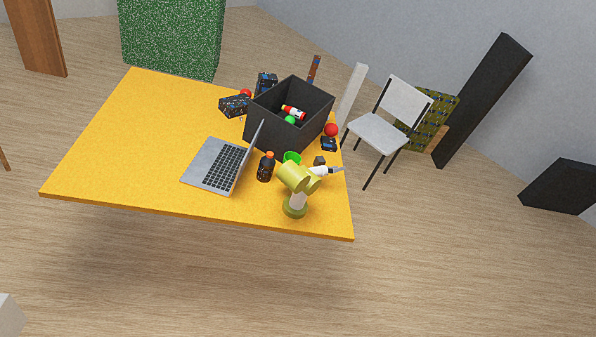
<question>Where along the depth axis is the point at (344, 243), counting from the camera? (Unit: cm) Digits only.</question>
<answer>243</answer>
<question>Farther one, the bottle at (266, 168) or the point at (36, 152)?</question>
<answer>point at (36, 152)</answer>
<question>Depth reading at the box at (234, 105)? (Unit: cm) Digits only.</question>
<answer>162</answer>
<question>Compare the depth of the point at (335, 146) and the laptop at (218, 166). Which is farther?</question>
<answer>point at (335, 146)</answer>
<question>Report the depth value at the point at (481, 311). (Unit: cm) Digits only.</question>
<answer>233</answer>
<question>Depth of the point at (235, 112) from the viewer? (Unit: cm) Digits only.</question>
<answer>164</answer>
<question>Say how far the box at (234, 105) is from the laptop at (218, 166). (Unit: cm) Digits only.</question>
<answer>39</answer>
<question>Give an estimate of the distance between the bottle at (266, 168) and the point at (481, 311). (Unit: cm) Digits only.</question>
<answer>203</answer>
